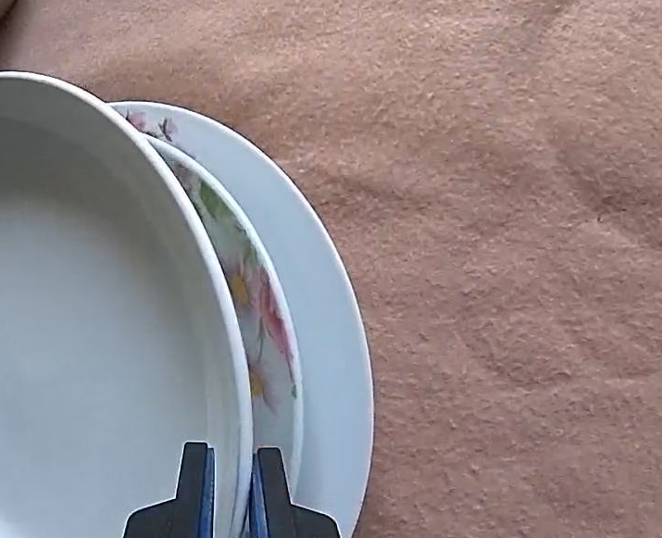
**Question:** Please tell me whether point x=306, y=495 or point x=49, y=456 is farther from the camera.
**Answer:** Point x=49, y=456 is farther.

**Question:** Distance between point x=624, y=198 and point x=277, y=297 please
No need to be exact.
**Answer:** Around 101 millimeters.

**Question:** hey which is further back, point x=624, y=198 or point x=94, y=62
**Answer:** The more distant is point x=94, y=62.

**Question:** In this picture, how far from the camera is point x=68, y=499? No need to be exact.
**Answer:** It's roughly 153 millimeters from the lens.

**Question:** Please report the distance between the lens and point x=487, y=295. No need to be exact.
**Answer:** 157 millimeters from the camera.

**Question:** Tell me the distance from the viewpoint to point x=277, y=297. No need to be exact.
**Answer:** Roughly 136 millimeters from the viewpoint.

